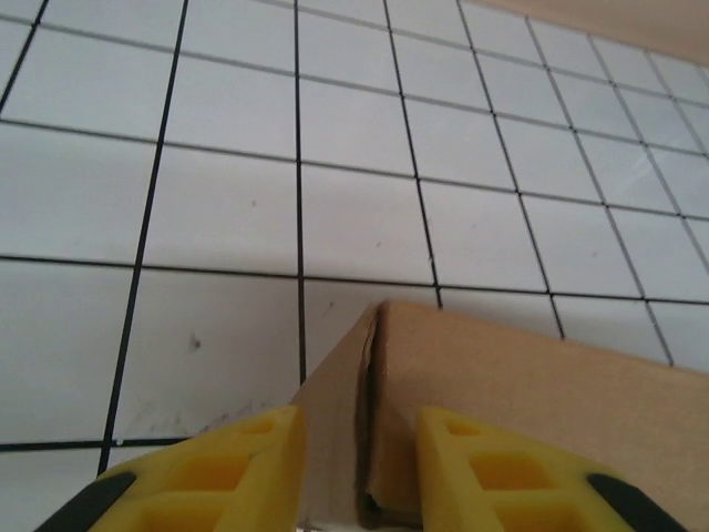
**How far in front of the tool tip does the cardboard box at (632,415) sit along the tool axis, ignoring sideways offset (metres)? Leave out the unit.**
0.02

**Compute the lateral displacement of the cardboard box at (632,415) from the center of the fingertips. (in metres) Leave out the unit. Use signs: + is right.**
0.07

